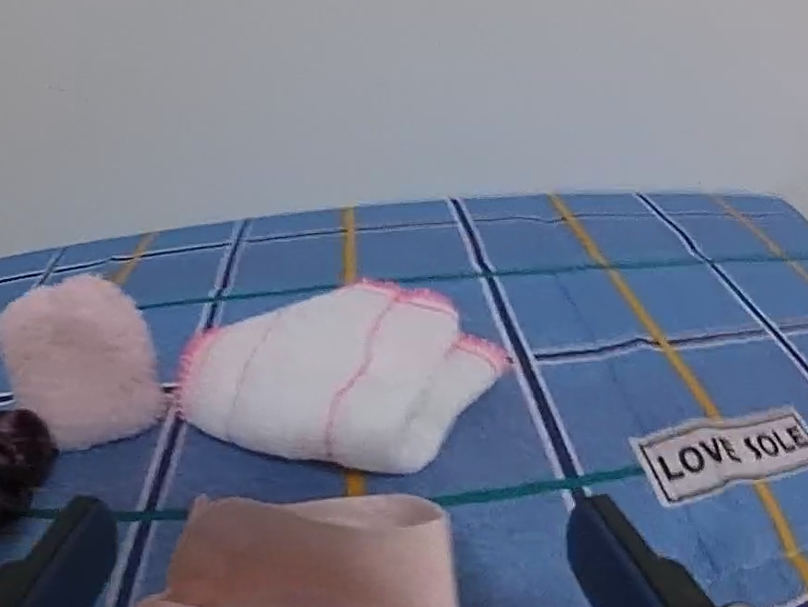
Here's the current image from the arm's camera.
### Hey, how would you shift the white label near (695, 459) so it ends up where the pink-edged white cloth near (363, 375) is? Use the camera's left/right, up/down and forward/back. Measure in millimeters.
left by 131, then up by 34, then forward by 15

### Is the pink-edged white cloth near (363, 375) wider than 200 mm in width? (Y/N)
N

